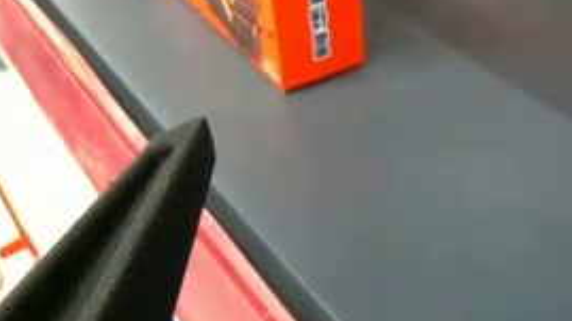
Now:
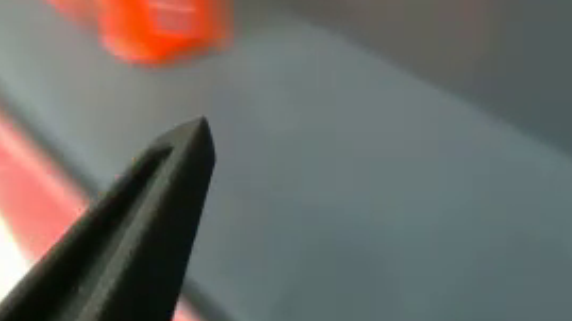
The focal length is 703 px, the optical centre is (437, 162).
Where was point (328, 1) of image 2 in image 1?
[472, 28]
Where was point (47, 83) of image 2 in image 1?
[189, 102]
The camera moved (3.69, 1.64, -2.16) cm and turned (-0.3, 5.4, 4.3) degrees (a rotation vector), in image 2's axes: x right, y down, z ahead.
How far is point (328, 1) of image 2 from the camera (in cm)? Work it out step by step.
Match in image 1: (472, 28)
Lens distortion: small
With the camera's turn undone = (472, 28) rotated by (0.3, -5.4, -4.3) degrees = (395, 24)
Disparity in x = 395 - 328 = 67 px
Pixels from centre = 395 - 437 = -42 px
Depth = (focal length * move right - pixels from centre * move ahead) / disparity = (703 * 3.69 - (-42) * (-2.16)) / 67 = (2594.07 - 90.72) / 67 = 2503.35 / 67 = 37.4 cm
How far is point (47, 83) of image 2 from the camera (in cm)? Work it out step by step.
Match in image 1: (189, 102)
Lens distortion: small
With the camera's turn undone = (189, 102) rotated by (0.3, -5.4, -4.3) degrees = (107, 118)
Disparity in x = 107 - 47 = 60 px
Pixels from centre = 107 - 437 = -330 px
Depth = (focal length * move right - pixels from centre * move ahead) / disparity = (703 * 3.69 - (-330) * (-2.16)) / 60 = (2594.07 - 712.8) / 60 = 1881.27 / 60 = 31.4 cm
